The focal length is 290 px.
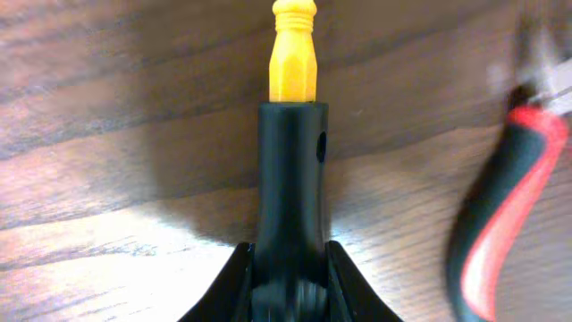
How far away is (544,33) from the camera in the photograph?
86mm

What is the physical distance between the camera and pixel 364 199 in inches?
3.92

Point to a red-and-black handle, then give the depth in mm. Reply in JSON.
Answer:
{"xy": [500, 215], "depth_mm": 93}

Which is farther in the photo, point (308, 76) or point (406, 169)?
point (406, 169)

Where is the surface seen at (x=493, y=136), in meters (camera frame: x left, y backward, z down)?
(-0.070, -0.095, -0.008)

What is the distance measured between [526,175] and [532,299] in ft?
0.218

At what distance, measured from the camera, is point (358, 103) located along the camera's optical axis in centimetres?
8.9

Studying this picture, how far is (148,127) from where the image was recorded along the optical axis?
0.285ft

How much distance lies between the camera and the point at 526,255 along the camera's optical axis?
0.112 metres

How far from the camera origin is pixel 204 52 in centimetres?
8.1

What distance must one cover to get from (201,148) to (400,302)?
98 mm

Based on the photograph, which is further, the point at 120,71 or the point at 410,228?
the point at 410,228

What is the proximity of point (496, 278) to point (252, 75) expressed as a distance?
0.122 meters

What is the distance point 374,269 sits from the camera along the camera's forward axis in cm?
10.9

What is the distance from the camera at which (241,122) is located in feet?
0.290

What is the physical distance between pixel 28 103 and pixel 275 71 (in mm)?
72

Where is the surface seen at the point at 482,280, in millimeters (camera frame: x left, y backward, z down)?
(-69, -100, 42)
